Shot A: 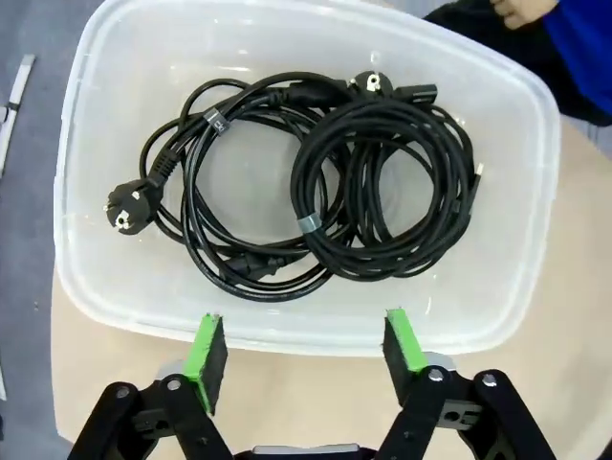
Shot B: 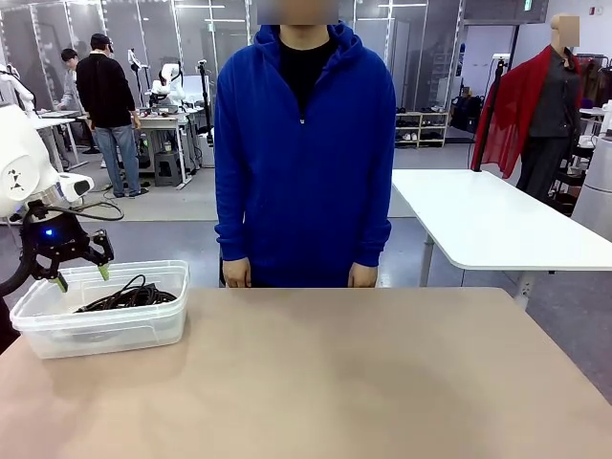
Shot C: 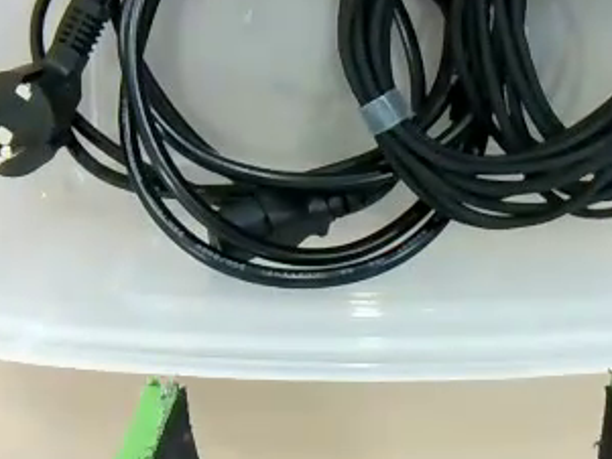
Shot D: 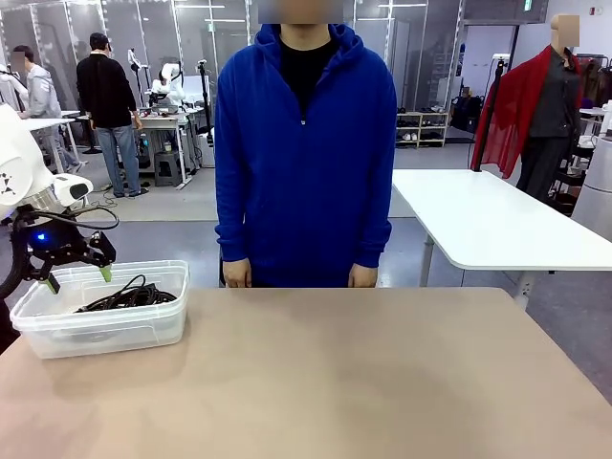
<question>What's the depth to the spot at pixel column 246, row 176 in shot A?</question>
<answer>28.1 centimetres.</answer>
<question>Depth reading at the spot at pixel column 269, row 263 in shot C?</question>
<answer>26.1 centimetres.</answer>
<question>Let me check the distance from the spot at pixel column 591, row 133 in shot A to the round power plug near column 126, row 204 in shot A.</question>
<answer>200.8 centimetres.</answer>
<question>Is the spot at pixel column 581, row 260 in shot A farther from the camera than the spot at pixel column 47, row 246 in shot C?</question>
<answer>Yep.</answer>
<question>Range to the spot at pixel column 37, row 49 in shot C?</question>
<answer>27.4 centimetres.</answer>
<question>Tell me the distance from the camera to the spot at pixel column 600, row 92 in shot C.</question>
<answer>29.5 centimetres.</answer>
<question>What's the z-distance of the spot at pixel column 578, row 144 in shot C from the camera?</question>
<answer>23.2 centimetres.</answer>
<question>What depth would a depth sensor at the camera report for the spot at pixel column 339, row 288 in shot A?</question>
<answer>32.4 centimetres.</answer>
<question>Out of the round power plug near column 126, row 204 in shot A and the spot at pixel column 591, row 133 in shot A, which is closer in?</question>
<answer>The round power plug near column 126, row 204 in shot A.</answer>
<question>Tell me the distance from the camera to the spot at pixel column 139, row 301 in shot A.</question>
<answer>20.7 centimetres.</answer>
